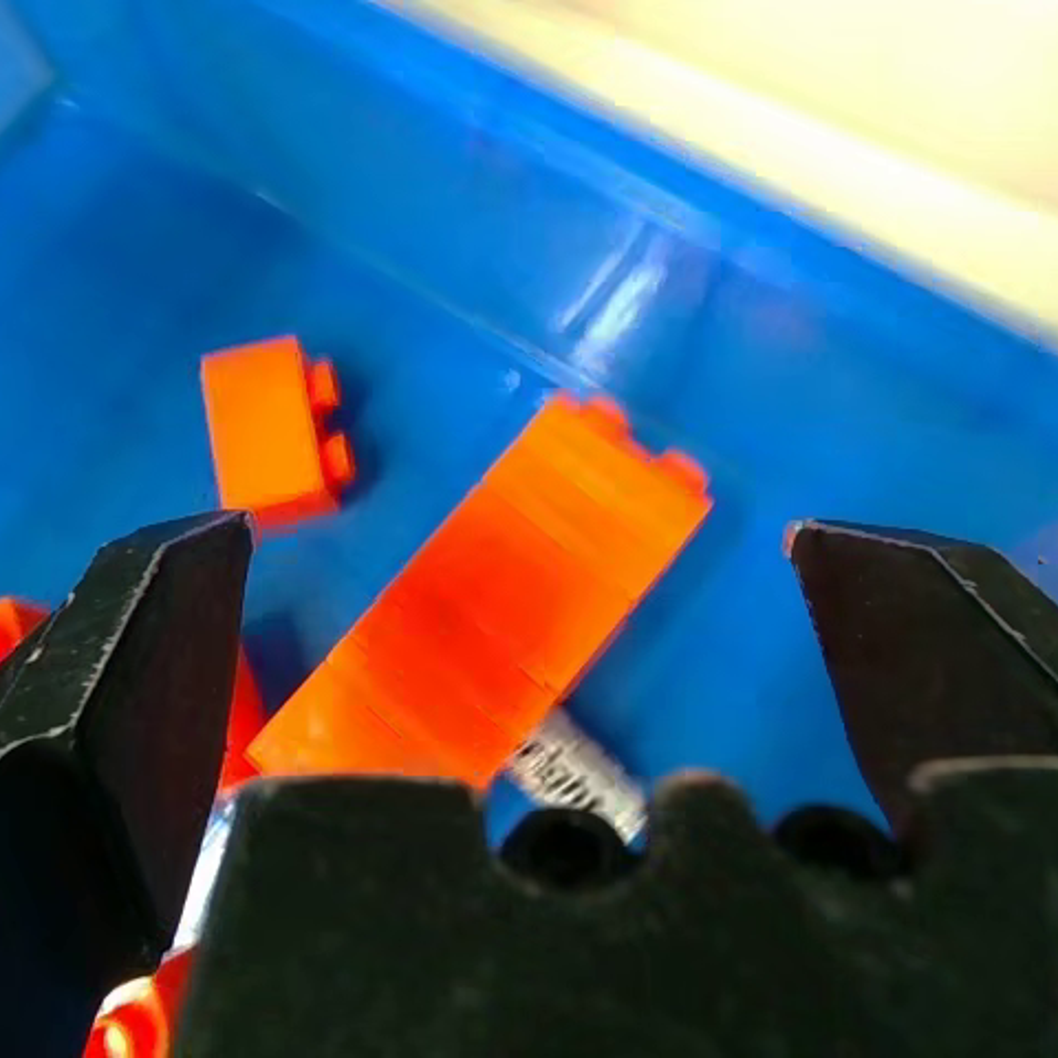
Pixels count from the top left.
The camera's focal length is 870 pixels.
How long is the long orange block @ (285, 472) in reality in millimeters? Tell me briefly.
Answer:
I'd guess 33 millimetres.
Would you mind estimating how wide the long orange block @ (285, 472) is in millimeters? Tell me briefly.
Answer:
I'd put it at 20 millimetres.
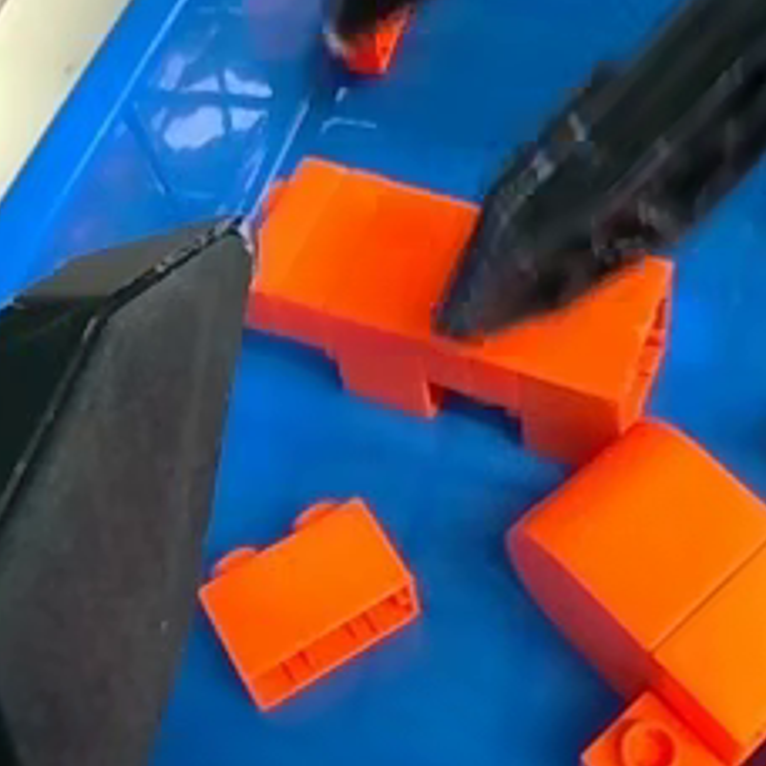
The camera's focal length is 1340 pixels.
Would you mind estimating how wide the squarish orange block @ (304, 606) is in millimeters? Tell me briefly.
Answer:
I'd put it at 29 millimetres.
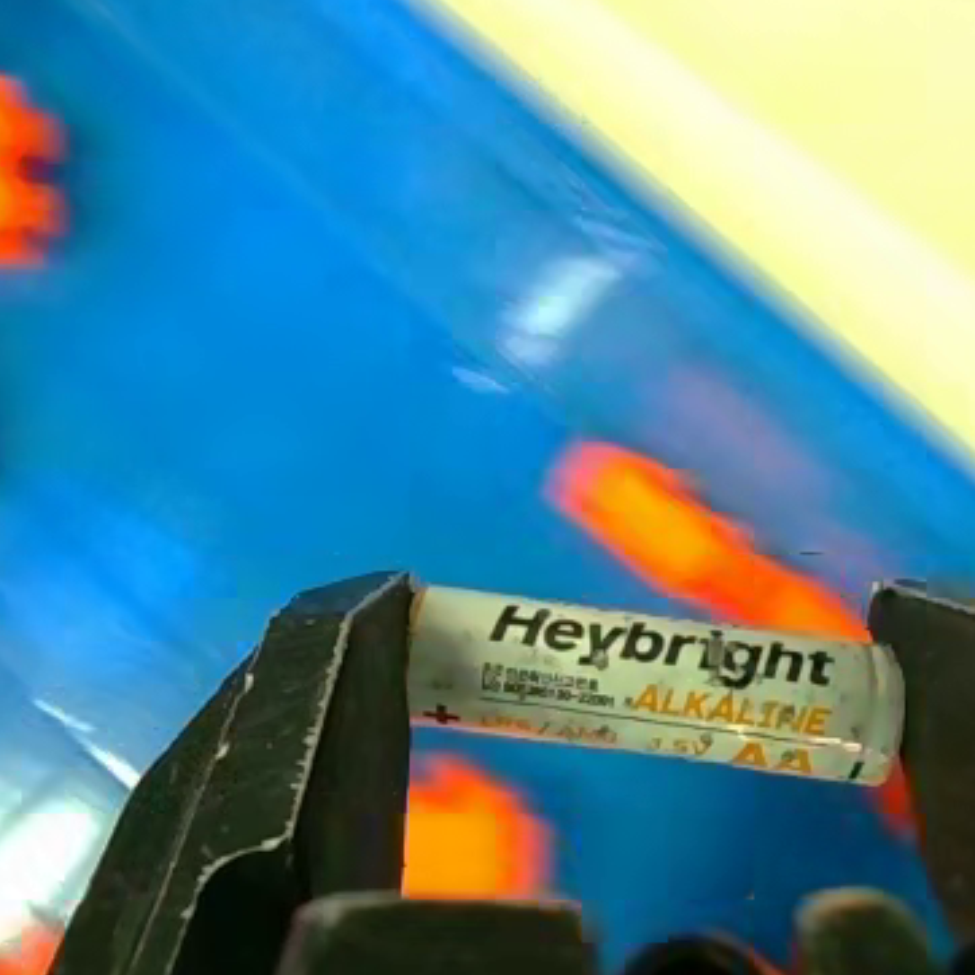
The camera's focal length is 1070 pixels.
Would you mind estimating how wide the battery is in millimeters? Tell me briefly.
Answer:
I'd put it at 13 millimetres.
